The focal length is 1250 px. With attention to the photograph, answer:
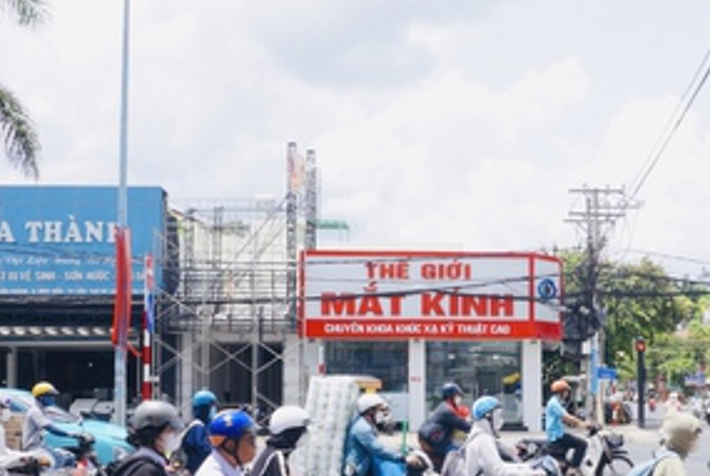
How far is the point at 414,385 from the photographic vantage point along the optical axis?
35542 millimetres

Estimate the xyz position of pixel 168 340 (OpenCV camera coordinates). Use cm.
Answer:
(-556, 307, 3750)

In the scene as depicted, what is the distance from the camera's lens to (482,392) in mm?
36186

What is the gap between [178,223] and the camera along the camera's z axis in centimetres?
3839

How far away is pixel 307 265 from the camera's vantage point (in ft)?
118

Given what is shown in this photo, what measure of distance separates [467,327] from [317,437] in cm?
2498

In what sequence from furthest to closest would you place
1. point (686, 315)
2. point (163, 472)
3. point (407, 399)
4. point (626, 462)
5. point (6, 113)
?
point (686, 315) > point (407, 399) > point (6, 113) > point (626, 462) > point (163, 472)

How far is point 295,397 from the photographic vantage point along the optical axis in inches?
1419

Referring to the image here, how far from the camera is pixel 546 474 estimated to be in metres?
9.13

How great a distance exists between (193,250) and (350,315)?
19.8ft

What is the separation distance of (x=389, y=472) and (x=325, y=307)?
2546 cm

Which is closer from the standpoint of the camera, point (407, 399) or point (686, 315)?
point (407, 399)

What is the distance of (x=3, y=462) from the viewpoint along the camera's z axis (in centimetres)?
1177

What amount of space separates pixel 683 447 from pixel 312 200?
34748 millimetres

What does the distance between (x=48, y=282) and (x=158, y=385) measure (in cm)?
449

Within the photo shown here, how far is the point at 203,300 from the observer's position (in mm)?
36287

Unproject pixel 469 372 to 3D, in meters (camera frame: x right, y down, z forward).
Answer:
(3.33, 3.90, 35.98)

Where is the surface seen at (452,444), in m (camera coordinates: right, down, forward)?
(0.87, 1.86, 11.11)

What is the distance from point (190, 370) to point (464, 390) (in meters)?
8.08

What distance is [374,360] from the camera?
35980mm

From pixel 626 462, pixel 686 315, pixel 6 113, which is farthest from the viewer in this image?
pixel 686 315

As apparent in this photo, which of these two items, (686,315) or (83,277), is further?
(686,315)
